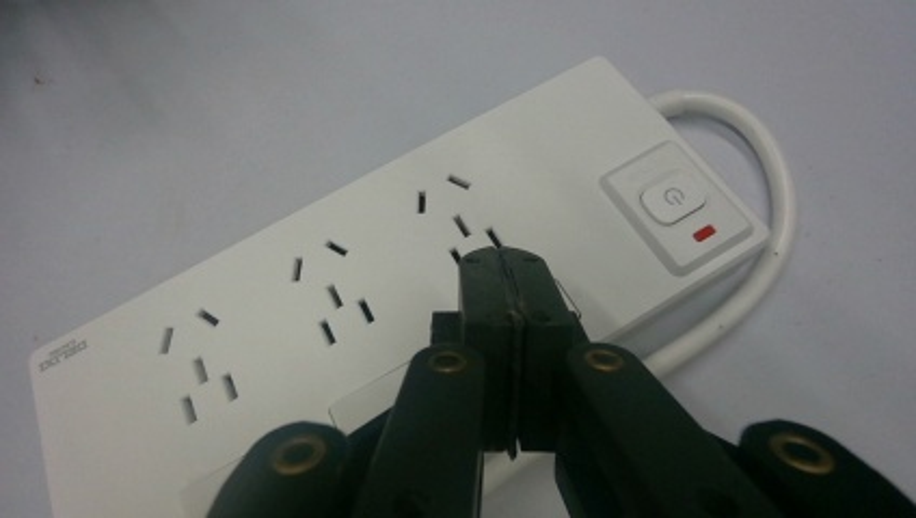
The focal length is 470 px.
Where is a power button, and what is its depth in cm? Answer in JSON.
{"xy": [672, 199], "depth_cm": 13.9}
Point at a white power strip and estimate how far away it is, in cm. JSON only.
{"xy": [264, 342], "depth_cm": 13.9}
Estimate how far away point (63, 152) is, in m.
0.207
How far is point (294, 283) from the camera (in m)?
0.145
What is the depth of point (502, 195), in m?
0.149
